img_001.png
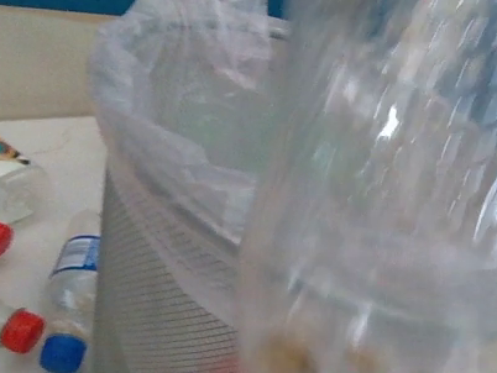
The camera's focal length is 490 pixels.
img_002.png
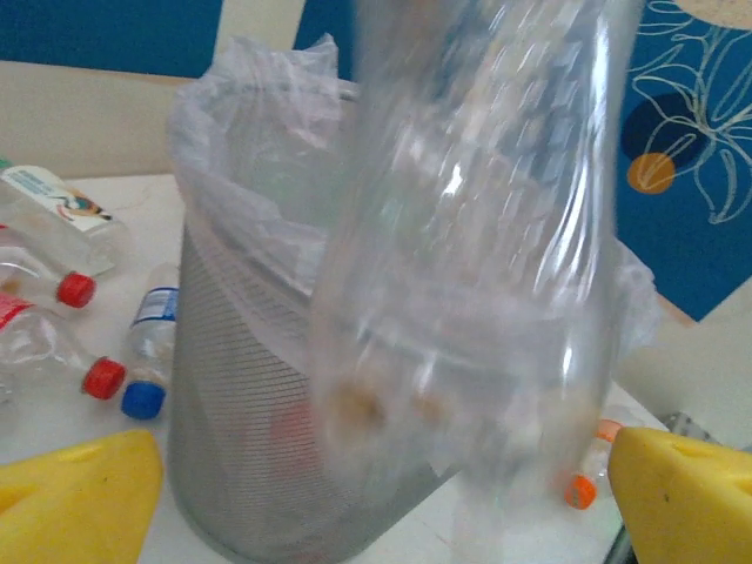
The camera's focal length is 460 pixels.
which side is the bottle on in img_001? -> left
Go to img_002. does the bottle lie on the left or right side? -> left
